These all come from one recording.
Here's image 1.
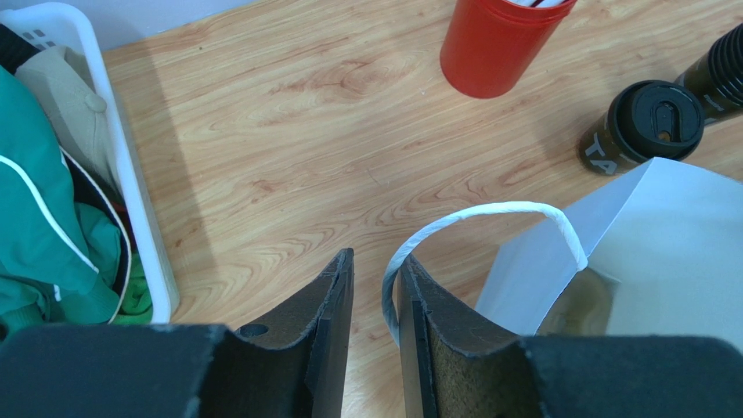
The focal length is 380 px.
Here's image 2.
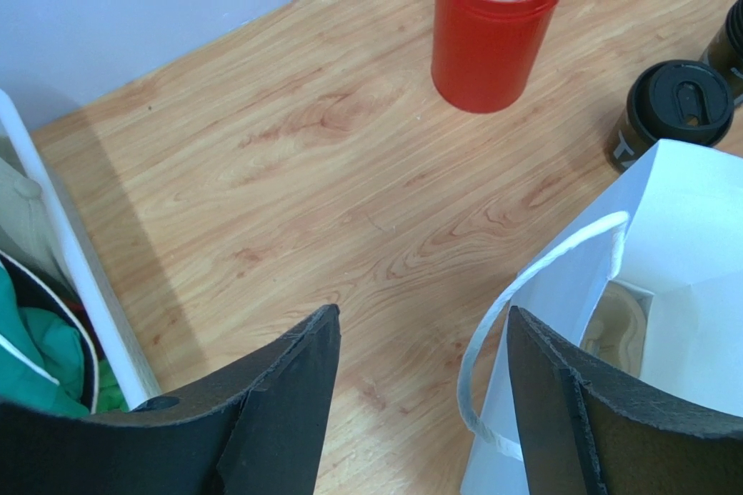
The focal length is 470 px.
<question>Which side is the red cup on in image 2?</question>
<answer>Right</answer>
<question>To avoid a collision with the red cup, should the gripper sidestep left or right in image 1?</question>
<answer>Left</answer>
